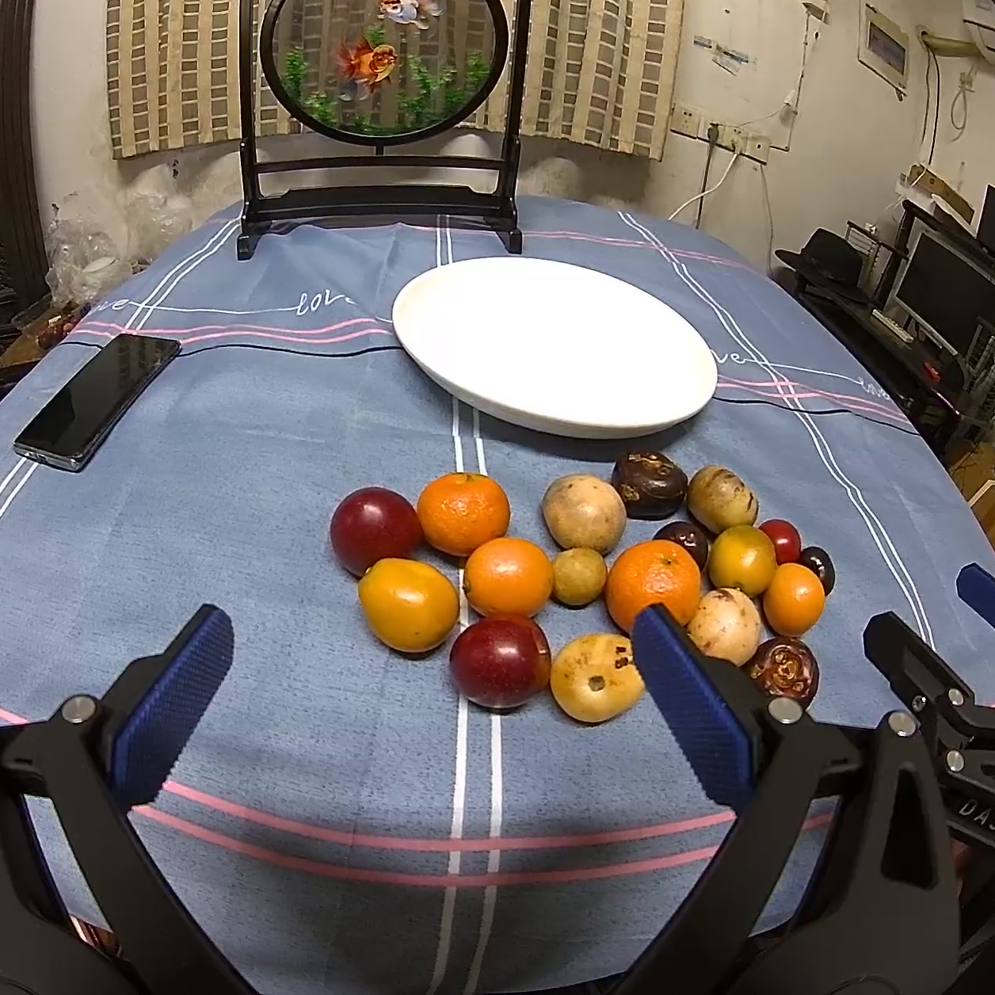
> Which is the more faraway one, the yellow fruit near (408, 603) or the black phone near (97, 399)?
The black phone
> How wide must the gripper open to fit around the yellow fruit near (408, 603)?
1.7 in
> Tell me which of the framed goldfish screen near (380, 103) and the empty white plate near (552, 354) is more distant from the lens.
The framed goldfish screen
